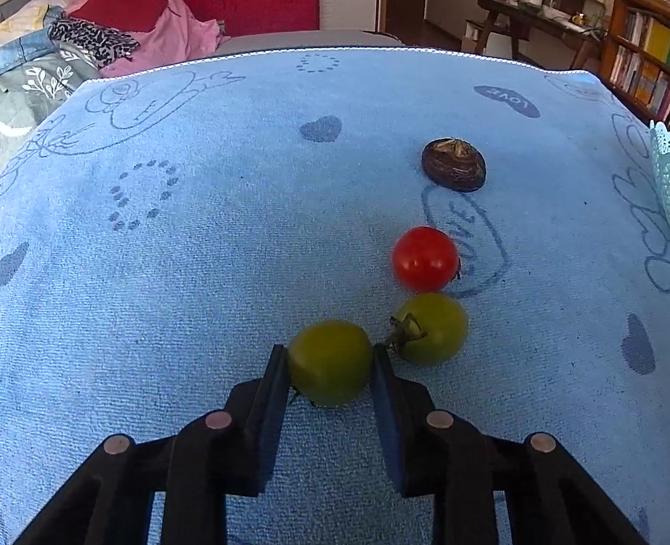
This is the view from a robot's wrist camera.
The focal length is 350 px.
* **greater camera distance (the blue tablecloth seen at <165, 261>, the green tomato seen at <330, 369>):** blue tablecloth
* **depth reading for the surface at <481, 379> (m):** 0.129
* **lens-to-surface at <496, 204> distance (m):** 0.194
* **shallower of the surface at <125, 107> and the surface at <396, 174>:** surface at <396, 174>
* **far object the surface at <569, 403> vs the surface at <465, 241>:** surface at <465, 241>
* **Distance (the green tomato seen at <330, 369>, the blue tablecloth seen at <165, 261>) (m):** 0.104
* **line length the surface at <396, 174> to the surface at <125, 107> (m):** 0.266
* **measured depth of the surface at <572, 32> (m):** 1.075
